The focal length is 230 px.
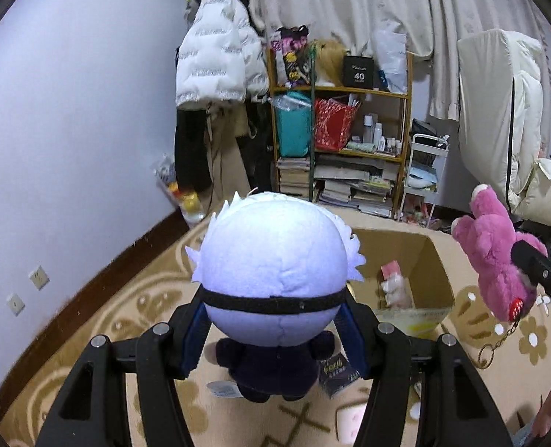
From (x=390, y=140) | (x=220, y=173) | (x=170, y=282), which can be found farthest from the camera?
(x=220, y=173)

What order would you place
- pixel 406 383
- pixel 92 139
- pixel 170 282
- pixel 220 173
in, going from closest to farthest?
pixel 406 383 → pixel 170 282 → pixel 92 139 → pixel 220 173

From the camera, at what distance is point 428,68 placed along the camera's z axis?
32.88 inches

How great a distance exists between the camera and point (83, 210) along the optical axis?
31.41 inches

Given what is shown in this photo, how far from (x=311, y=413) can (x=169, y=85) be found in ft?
4.91

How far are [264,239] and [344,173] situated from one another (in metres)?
1.19

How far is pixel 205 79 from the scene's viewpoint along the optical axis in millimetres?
734

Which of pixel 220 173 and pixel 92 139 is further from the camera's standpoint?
pixel 220 173

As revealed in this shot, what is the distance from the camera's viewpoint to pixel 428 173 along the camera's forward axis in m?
0.98

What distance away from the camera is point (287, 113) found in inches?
39.23

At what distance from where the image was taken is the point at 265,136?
1.25 m

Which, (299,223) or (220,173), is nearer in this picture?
(299,223)

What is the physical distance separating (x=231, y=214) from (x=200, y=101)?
2.958ft

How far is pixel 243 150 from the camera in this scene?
122.8 centimetres

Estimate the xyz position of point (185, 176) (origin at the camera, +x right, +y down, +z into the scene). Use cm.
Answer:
(-47.2, -24.5, 111.2)

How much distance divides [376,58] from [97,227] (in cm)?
160.6

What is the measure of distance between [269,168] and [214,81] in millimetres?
630

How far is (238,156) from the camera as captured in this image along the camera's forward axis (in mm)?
1177

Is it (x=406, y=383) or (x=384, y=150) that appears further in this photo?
(x=384, y=150)

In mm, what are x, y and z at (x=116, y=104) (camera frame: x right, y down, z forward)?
(-788, -594, 808)

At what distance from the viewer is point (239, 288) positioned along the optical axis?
0.08 metres

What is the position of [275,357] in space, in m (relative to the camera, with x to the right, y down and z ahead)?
(0.000, 0.057, 0.085)

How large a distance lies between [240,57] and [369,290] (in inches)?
37.93
